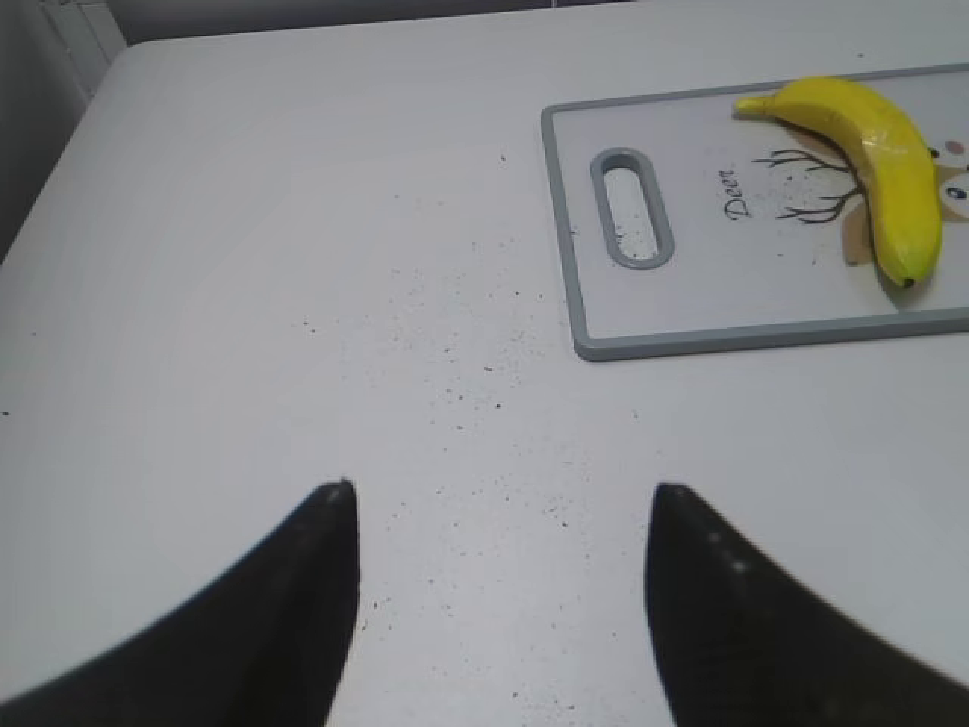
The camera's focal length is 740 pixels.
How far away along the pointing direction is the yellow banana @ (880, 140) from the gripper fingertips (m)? Looks like 0.358 metres.
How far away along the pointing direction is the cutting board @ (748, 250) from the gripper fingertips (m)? Looks like 0.331 metres.
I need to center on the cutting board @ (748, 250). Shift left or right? I'm going with right.
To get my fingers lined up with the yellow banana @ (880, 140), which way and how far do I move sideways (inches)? 8.9 inches to the right or so.
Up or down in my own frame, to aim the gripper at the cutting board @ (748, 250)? The gripper should go down.
